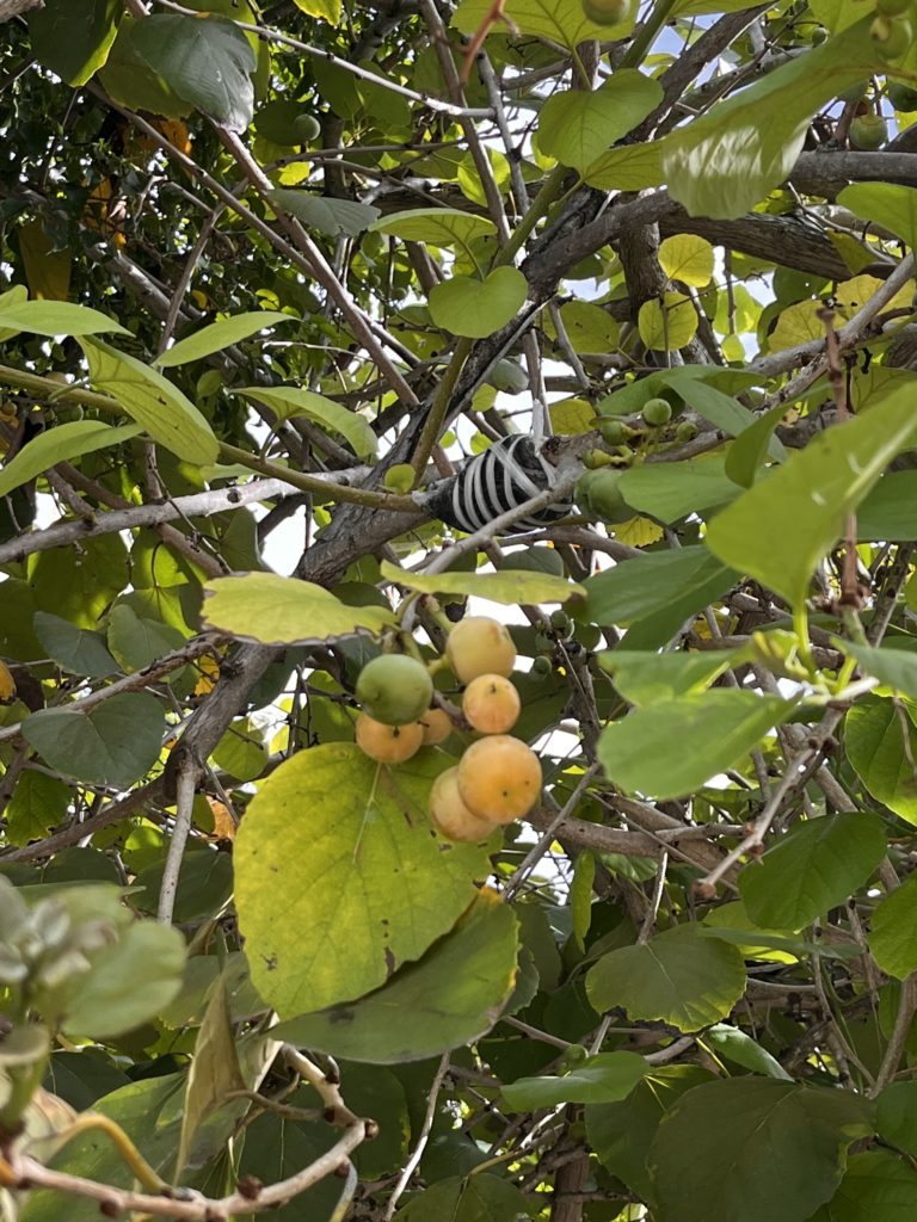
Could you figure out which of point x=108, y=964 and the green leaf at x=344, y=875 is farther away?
green leaf at x=344, y=875
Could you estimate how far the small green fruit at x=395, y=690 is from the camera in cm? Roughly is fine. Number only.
50
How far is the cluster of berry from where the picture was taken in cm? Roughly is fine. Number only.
50
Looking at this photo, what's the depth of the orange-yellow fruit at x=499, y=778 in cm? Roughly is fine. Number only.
49
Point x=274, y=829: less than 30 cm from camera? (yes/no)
no
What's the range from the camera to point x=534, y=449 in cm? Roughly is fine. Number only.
77
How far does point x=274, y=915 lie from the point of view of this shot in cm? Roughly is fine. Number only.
53
